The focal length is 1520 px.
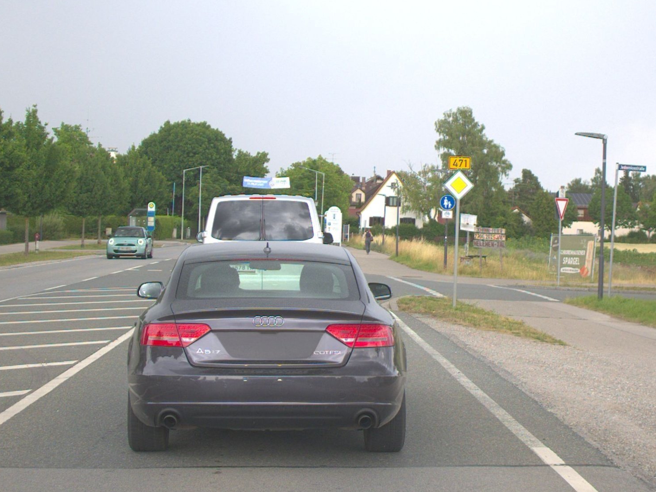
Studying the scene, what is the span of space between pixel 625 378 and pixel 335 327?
827 cm

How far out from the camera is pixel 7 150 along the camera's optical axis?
209 feet

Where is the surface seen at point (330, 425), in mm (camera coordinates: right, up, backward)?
(15, -1051, -8947)

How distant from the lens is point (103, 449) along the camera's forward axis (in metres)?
10.2

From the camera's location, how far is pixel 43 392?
13.5m

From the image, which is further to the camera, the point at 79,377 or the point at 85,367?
the point at 85,367

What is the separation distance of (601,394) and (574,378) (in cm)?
153

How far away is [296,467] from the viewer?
931 cm

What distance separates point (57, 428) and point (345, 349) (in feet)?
10.4

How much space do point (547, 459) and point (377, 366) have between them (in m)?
1.57

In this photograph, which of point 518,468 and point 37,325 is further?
point 37,325

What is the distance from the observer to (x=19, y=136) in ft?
215

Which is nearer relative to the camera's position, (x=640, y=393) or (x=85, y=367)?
(x=640, y=393)

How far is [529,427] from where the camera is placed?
11.5 meters

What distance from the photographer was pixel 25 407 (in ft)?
40.7

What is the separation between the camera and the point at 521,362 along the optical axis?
17.9 metres

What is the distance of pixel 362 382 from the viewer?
8.97m

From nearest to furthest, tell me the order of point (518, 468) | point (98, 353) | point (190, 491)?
point (190, 491) < point (518, 468) < point (98, 353)

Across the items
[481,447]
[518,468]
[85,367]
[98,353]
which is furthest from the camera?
[98,353]

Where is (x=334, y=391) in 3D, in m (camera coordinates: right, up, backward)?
(0.04, -0.85, -8.95)

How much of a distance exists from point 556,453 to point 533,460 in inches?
16.4

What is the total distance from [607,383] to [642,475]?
5.94 meters

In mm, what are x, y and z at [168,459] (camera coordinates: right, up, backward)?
(-970, -1289, -9236)
